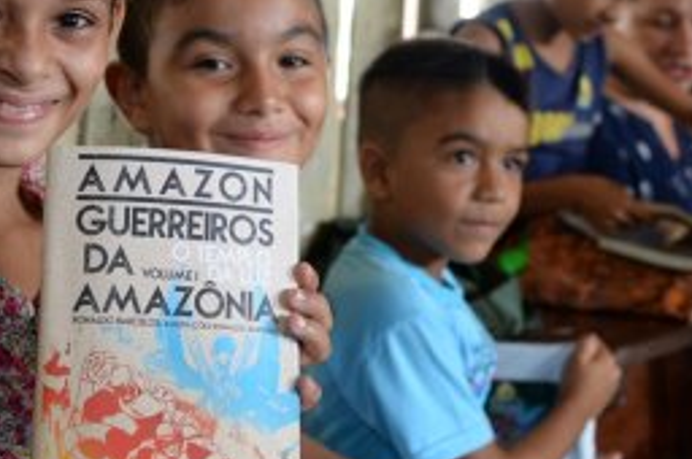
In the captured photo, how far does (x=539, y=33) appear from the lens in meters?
2.95

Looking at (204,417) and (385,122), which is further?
(385,122)

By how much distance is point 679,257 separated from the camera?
263cm

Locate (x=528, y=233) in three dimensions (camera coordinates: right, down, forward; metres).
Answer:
(0.31, 0.01, 2.70)

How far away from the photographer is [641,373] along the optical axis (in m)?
2.62

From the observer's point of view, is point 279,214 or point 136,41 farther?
point 136,41

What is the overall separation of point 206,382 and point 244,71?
2.06ft

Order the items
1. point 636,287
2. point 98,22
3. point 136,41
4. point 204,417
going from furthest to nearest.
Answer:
point 636,287, point 136,41, point 98,22, point 204,417

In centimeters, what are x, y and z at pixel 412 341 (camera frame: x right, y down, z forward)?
(7, 12, 176)

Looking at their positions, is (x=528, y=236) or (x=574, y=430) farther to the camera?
(x=528, y=236)

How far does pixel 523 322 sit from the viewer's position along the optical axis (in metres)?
2.37

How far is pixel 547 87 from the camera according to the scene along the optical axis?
9.51 ft

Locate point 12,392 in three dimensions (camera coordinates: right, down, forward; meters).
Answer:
(-0.26, 0.13, 1.20)

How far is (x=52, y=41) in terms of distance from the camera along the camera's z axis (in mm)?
1199

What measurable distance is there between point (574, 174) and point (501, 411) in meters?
0.85

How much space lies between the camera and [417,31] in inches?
131

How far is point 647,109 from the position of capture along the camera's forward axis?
314cm

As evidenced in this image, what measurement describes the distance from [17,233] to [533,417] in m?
1.02

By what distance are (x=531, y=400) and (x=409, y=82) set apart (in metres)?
0.46

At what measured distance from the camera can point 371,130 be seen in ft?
6.69

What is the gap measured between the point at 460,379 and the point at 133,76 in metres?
0.50

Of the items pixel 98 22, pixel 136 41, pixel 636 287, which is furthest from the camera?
pixel 636 287

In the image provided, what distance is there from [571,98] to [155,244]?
199 centimetres
